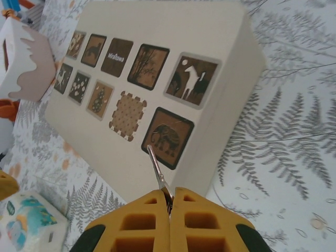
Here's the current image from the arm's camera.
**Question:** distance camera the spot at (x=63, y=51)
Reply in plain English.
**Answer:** About 19.6 inches.

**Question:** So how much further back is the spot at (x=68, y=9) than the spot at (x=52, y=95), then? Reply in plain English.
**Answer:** My estimate is 8.9 inches.

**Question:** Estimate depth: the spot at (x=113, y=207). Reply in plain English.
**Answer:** The depth is 11.9 inches.

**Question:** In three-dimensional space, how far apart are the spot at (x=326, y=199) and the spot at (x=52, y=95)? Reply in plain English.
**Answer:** 13.3 inches

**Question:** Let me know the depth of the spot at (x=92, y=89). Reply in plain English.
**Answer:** That's 9.3 inches.

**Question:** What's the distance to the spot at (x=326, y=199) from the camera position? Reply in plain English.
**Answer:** The spot at (x=326, y=199) sits about 6.4 inches away.

